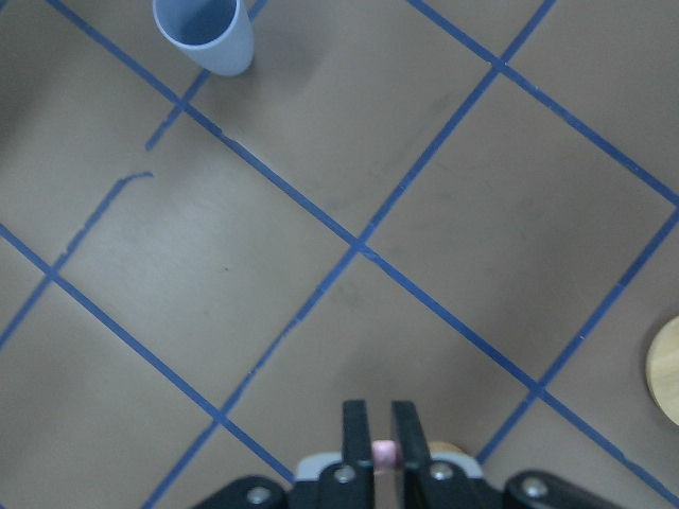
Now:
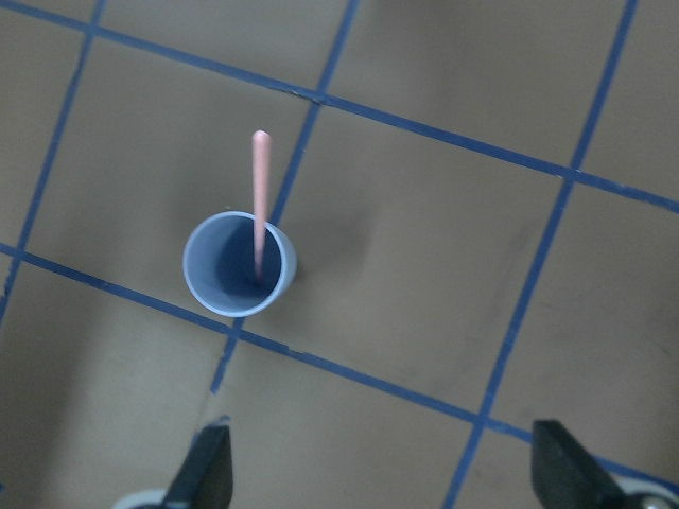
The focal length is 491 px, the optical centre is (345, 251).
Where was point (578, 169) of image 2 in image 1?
[506, 62]
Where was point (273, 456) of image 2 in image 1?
[177, 218]
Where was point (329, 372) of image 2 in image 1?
[248, 163]
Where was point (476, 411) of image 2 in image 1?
[356, 236]
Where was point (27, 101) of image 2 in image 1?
out of view
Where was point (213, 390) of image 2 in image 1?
[147, 148]
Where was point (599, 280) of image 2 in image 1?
[492, 160]
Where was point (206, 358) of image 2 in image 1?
[149, 118]
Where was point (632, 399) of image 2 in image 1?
[483, 265]
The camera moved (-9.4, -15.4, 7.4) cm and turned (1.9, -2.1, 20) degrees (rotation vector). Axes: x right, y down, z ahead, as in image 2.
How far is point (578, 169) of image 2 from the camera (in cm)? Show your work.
Match in image 1: (506, 62)
Lens distortion: small
Without the rotation = (506, 62) rotated by (-1.9, 2.1, -20) degrees = (452, 32)
Disparity in y = 32 − 169 = -137 px
Pixels from centre = 32 − 251 = -219 px
Depth = (focal length × move down − pixels from centre × move ahead) / disparity = (491 × (-15.4) − (-219) × 7.4) / (-137) = (-7561.4 − (-1620.6)) / (-137) = -5940.8 / (-137) = 43.4 cm
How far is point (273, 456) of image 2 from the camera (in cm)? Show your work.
Match in image 1: (177, 218)
Lens distortion: small
Without the rotation = (177, 218) rotated by (-1.9, 2.1, -20) degrees = (198, 290)
Disparity in y = 290 − 456 = -166 px
Pixels from centre = 290 − 251 = 39 px
Depth = (focal length × move down − pixels from centre × move ahead) / disparity = (491 × (-15.4) − 39 × 7.4) / (-166) = (-7561.4 − 288.6) / (-166) = -7850 / (-166) = 47.3 cm
